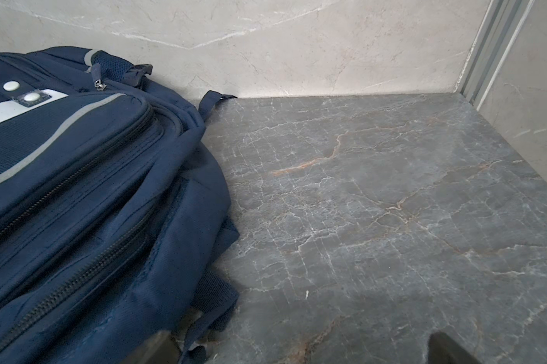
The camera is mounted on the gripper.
forward reach from fingertips to the backpack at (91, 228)	7.6 centimeters
the backpack left/right of gripper	left
the zipper at (91, 270) L/R of the jaws	left
jaw tips to the zipper at (91, 270) forward along the gripper's axis	4.8 centimeters
